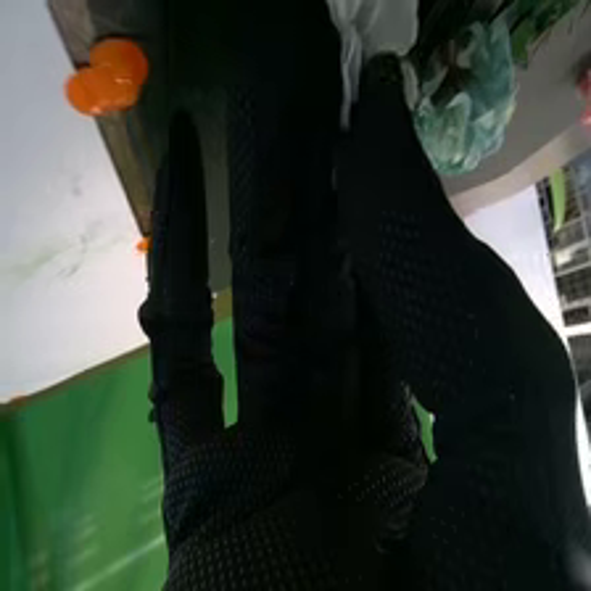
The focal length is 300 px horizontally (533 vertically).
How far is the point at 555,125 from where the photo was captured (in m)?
0.313

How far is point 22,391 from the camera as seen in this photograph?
297mm
